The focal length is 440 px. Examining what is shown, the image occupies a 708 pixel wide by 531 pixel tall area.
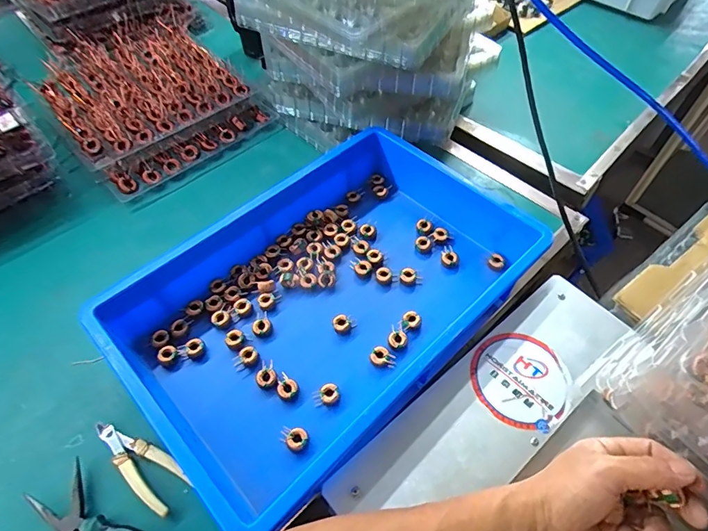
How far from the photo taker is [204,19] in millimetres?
888

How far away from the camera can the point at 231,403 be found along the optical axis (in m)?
0.459

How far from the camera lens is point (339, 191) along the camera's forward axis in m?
0.608

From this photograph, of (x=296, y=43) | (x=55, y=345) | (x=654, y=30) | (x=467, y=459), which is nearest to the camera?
(x=467, y=459)

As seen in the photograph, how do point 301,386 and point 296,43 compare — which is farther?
point 296,43

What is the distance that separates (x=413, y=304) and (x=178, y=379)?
0.277m

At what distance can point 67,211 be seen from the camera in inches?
24.53

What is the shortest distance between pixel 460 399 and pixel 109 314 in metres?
0.365

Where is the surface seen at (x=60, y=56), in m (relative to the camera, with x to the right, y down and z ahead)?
(-0.494, -0.352, 0.742)

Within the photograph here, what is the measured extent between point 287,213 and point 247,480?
30.9 cm

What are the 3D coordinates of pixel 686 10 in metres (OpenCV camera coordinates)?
(0.728, -0.557, 0.951)

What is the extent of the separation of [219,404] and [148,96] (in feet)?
1.649

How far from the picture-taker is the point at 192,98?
2.283 ft

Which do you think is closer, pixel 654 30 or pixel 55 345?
pixel 55 345

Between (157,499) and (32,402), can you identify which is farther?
(32,402)

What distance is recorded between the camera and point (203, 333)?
0.501 m

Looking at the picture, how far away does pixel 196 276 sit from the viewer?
507 mm

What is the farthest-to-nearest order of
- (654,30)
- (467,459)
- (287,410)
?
(654,30), (287,410), (467,459)

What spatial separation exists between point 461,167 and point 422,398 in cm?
38.3

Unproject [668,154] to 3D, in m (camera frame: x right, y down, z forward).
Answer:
(0.898, -0.316, 1.241)

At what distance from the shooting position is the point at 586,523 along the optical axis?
314 millimetres

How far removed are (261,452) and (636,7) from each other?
3.606 feet

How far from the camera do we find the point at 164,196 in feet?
2.125
